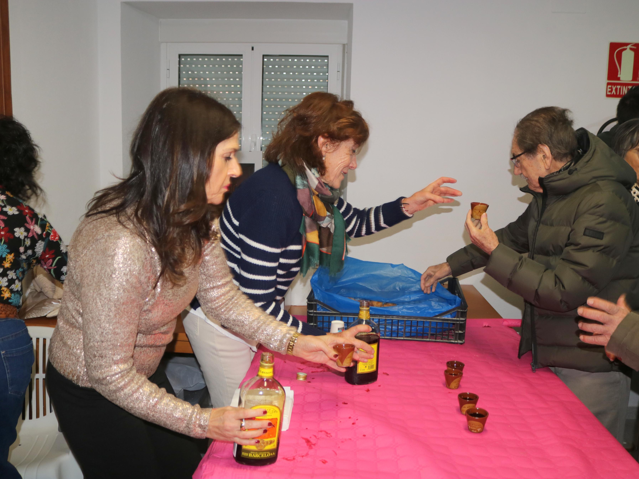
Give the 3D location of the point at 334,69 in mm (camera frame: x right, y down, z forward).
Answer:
(110, -1209, 3571)

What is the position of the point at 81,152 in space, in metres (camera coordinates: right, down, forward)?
(-1.49, -0.54, 3.17)

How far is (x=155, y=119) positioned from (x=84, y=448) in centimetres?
82

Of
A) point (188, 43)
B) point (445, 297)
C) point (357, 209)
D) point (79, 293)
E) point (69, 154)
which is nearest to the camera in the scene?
point (79, 293)

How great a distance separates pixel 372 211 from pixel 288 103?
5.22ft

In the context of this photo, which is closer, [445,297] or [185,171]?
[185,171]

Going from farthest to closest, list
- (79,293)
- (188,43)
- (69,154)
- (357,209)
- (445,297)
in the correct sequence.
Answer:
(188,43) → (69,154) → (357,209) → (445,297) → (79,293)

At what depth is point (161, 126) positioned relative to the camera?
1.11 m

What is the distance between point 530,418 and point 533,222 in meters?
0.75

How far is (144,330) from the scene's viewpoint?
4.02ft

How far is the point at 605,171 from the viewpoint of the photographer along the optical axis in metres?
1.66

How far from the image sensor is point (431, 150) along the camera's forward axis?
324 cm

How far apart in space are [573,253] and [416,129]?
182 cm

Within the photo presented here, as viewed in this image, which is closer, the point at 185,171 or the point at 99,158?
the point at 185,171

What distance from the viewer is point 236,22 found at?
3.53 meters

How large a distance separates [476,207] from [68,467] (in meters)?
1.77

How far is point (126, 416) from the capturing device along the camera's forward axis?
4.18 feet

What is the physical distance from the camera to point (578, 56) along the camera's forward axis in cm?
310

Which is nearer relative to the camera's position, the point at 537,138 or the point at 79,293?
the point at 79,293

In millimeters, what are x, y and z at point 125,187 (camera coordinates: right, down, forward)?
(-441, -119, 1148)

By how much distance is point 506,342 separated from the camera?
1.96 meters

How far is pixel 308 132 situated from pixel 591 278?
3.40 ft

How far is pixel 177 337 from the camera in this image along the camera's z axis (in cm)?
260
